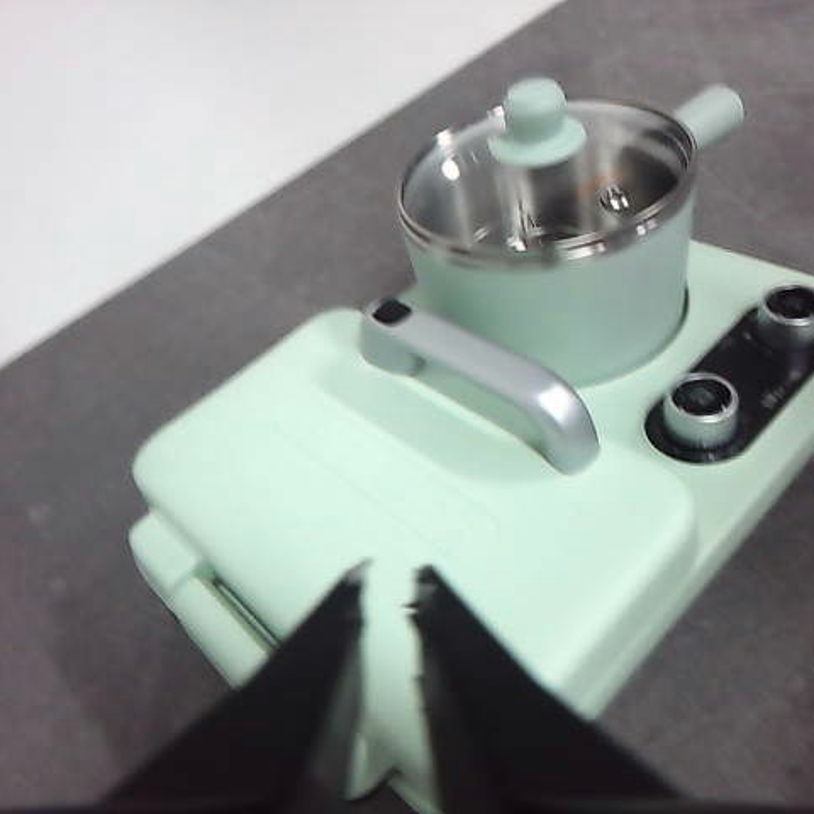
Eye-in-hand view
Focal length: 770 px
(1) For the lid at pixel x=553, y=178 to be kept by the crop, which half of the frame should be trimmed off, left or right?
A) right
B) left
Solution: B
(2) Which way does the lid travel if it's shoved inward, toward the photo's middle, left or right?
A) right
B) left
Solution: B
